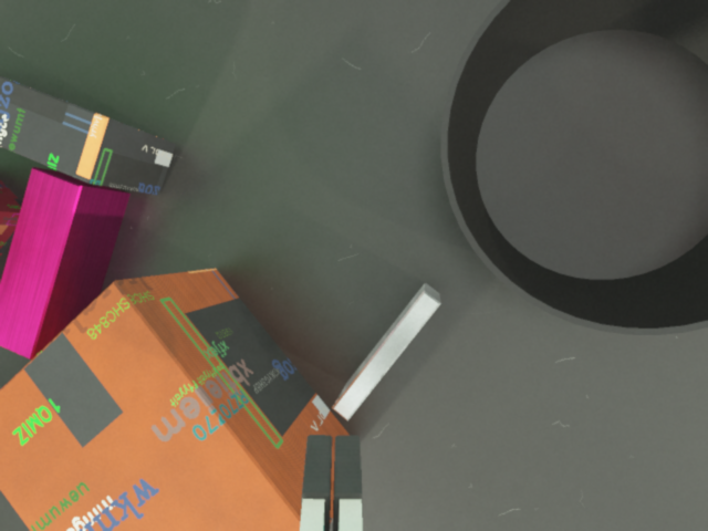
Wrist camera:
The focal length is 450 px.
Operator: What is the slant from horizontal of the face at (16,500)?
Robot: 0 deg
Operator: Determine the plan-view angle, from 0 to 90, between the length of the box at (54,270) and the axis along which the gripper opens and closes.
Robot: 72 deg
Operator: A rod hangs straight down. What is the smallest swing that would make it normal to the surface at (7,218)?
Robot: 90 deg
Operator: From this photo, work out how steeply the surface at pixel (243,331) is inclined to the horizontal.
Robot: 90 deg
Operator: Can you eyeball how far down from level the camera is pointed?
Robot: 80 deg
